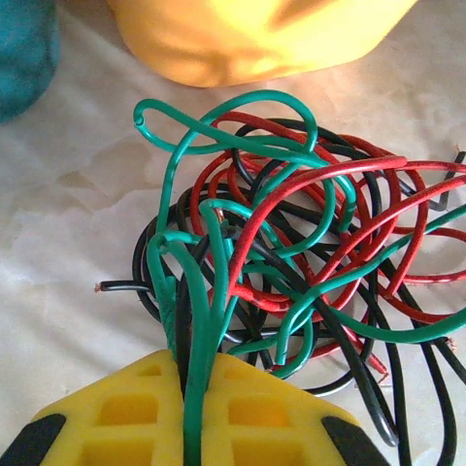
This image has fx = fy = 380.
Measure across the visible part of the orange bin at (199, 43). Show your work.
True size ≈ 12.3 cm
Opposite edges: (125, 43), (378, 43)
Apparent size = 378 - 125 = 253 px
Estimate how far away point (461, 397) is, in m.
0.148
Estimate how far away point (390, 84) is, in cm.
20.0
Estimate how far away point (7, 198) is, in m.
0.150
